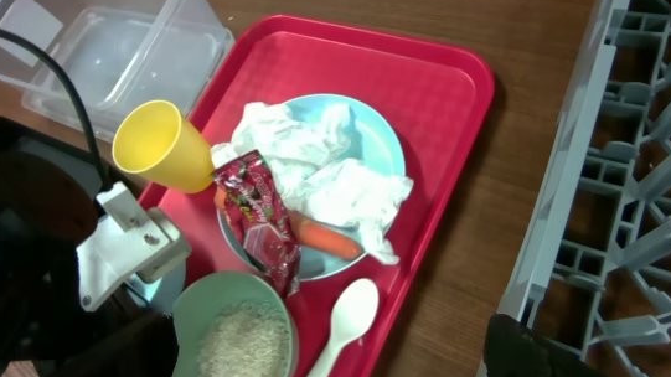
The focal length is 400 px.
closest between the surface at <228, 15> and the surface at <459, 35>:
surface at <459, 35>
distance from the surface at <222, 362> to the surface at <1, 305> (cm):
18.2
further back: the surface at <1, 305> or the surface at <86, 367>:
surface at <1, 305>
estimated depth of the surface at <222, 362> (cm):
33.9
distance camera to the surface at <449, 11> (cm):
42.3
measured distance the surface at <656, 60> to the surface at <449, 11> (cm):
18.9
the surface at <656, 60> depth (cm):
32.3
